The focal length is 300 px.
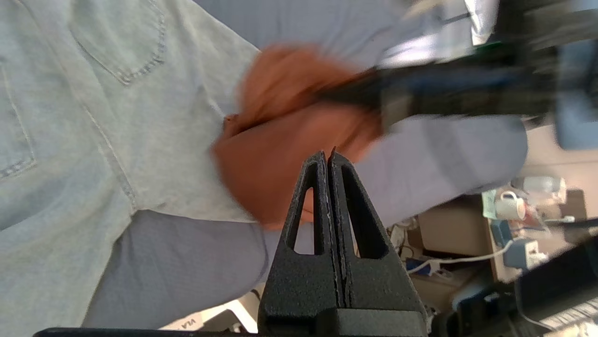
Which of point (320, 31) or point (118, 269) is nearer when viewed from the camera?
point (118, 269)

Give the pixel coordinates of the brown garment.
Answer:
(280, 154)

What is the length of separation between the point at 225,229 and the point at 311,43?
1.408 feet

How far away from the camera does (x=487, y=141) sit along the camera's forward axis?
1141mm

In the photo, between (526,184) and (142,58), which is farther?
(526,184)

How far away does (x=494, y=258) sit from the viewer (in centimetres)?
124.0

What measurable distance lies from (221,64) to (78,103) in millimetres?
223

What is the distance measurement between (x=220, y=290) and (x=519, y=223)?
130.4 cm

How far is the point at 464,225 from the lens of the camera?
4.411 ft

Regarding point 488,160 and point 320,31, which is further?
point 488,160

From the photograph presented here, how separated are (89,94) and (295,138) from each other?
0.853ft

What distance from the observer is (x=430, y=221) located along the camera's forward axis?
1514mm

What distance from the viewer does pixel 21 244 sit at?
0.32 m

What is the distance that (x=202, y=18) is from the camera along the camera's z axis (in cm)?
48.5

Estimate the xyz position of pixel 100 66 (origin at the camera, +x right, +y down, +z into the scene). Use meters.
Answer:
(-0.255, -0.136, 0.383)

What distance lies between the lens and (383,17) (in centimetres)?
83.6

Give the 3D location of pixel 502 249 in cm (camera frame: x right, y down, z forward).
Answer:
(84.6, 31.9, 123.9)

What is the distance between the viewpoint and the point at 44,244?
337mm
